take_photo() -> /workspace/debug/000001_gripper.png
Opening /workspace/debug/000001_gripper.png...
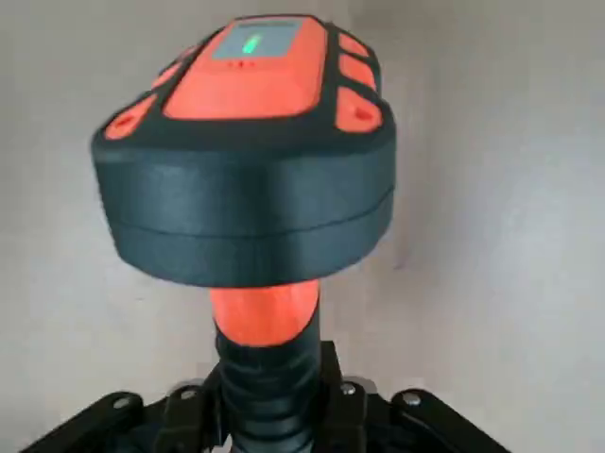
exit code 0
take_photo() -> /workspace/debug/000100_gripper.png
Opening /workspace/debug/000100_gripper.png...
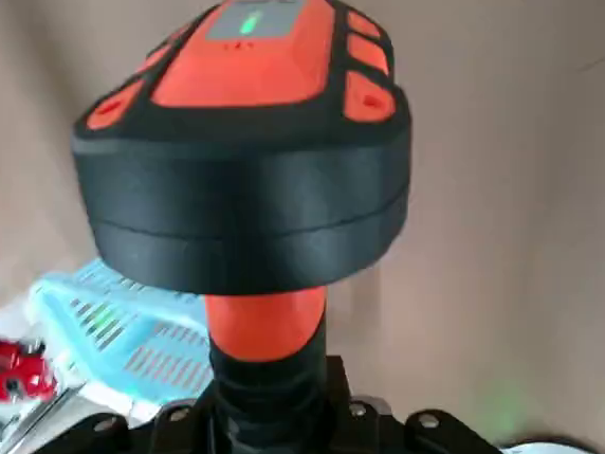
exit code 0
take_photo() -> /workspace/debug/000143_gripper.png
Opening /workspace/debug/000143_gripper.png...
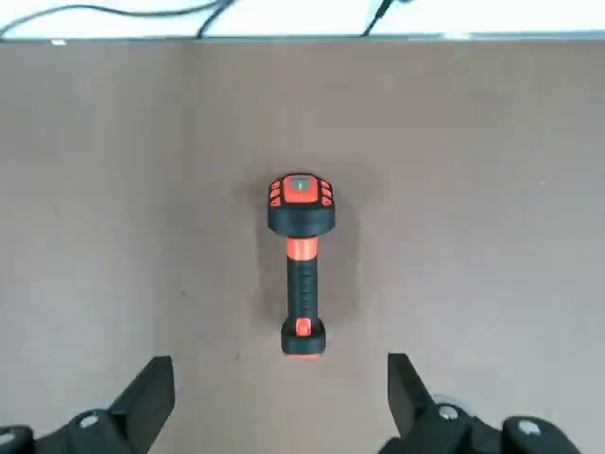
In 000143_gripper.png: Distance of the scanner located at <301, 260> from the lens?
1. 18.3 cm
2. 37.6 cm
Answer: 2
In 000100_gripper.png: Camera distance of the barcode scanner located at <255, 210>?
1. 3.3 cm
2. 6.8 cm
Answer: 2
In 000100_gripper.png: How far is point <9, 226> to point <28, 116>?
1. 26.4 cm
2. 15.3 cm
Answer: 1
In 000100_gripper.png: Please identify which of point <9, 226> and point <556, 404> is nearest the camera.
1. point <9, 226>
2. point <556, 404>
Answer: 2
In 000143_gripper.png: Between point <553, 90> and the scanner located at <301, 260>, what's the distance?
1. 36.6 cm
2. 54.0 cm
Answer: 1
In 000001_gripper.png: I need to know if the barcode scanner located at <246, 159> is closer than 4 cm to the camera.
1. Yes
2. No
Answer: 2
